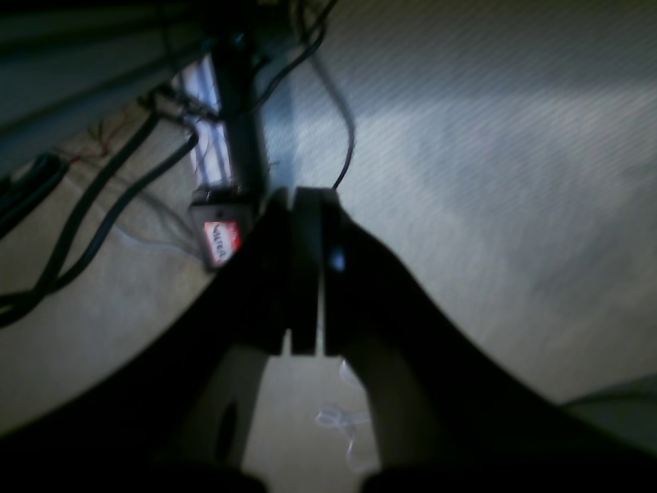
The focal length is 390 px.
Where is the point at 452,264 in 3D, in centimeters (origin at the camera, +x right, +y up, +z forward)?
(20.6, -3.0, 65.4)

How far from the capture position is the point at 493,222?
1.987ft

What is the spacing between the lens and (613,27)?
1.501 ft

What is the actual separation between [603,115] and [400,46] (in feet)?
0.924

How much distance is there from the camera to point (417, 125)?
1.715 ft

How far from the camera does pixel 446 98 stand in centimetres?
50.3

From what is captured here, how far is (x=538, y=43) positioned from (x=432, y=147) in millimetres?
166

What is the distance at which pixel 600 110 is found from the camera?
1.665ft

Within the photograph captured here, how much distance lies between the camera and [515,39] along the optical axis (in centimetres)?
46.7

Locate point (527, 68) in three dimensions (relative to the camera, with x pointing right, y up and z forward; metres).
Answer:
(0.243, 0.218, 0.482)

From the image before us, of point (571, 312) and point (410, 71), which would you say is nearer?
point (410, 71)

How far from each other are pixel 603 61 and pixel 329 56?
0.330 meters

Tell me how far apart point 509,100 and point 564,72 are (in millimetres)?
66

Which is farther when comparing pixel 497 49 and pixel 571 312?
pixel 571 312

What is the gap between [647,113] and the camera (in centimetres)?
51.0

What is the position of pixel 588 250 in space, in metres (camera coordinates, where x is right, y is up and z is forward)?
(0.417, -0.006, 0.636)

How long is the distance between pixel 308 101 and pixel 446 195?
0.798 feet

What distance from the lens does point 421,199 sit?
22.96 inches

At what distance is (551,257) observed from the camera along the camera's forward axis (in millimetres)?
642

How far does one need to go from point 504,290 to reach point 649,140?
0.294 metres
